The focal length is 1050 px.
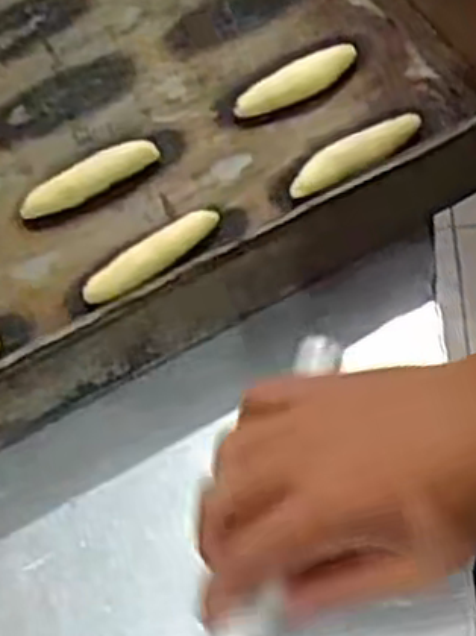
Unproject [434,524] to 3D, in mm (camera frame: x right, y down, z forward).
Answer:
(69, 72, 362)

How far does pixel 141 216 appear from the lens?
52.3 centimetres

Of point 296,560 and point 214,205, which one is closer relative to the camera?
point 296,560

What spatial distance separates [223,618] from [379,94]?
0.28 metres

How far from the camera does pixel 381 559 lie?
0.37m

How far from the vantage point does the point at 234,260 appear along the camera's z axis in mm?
446

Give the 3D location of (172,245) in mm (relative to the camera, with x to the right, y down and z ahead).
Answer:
(-30, -34, 497)

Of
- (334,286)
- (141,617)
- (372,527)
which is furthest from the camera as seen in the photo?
(334,286)

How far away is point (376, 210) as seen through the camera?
463 millimetres

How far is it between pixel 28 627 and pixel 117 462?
0.08m

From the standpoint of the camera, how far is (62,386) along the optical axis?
453 millimetres

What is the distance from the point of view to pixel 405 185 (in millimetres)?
457

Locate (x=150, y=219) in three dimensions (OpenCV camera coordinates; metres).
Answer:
(-0.042, -0.048, 0.521)

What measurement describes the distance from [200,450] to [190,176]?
149 mm

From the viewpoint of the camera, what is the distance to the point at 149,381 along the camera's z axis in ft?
1.55

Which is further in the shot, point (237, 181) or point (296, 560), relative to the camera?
point (237, 181)

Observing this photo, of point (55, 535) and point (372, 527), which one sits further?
point (55, 535)

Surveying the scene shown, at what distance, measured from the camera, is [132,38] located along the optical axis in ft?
1.92

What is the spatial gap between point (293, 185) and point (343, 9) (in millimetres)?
126

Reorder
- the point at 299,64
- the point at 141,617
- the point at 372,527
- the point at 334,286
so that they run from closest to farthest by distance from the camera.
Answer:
the point at 372,527 < the point at 141,617 < the point at 334,286 < the point at 299,64

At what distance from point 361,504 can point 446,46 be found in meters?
0.28

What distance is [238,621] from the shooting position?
0.39m

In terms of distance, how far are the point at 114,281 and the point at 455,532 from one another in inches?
8.15
